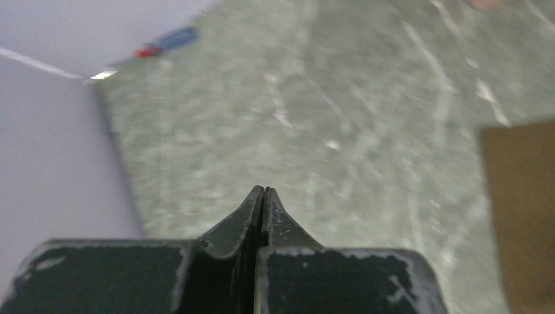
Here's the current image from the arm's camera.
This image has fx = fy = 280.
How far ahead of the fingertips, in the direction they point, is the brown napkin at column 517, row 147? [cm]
12.1 centimetres
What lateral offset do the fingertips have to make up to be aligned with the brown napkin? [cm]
right 26.4 centimetres
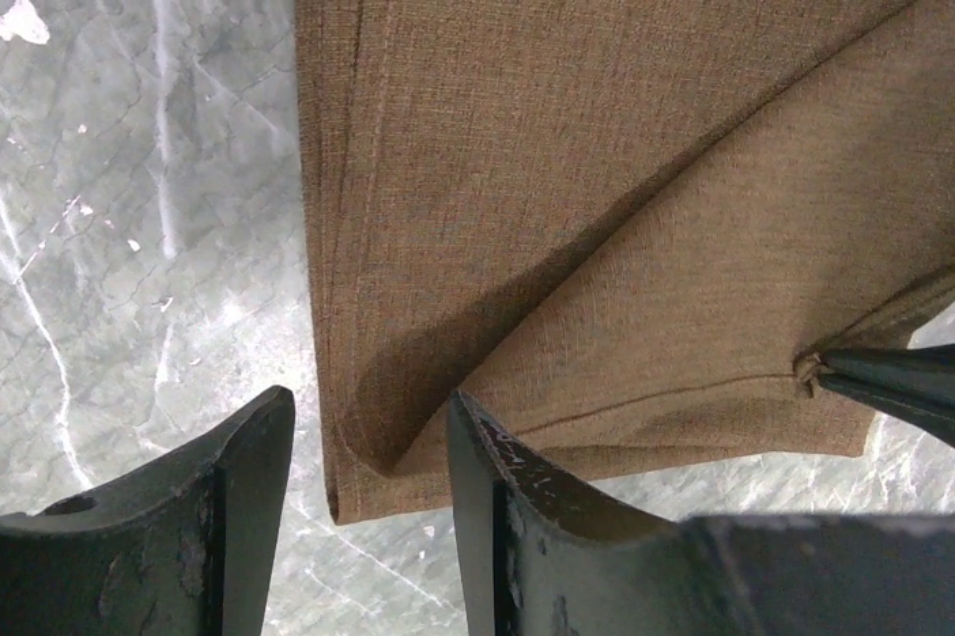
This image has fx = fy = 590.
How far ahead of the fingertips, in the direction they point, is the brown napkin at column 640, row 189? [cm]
8.6 centimetres
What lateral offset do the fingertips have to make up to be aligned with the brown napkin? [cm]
right 9.1 centimetres
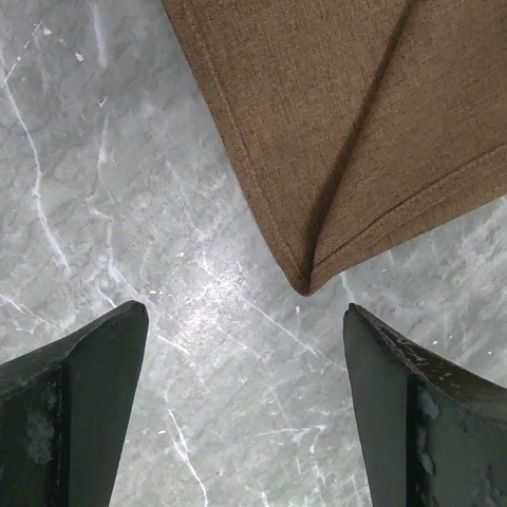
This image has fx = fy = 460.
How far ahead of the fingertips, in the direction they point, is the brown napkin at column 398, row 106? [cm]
12.0 centimetres
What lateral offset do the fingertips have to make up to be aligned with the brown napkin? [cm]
right 7.3 centimetres
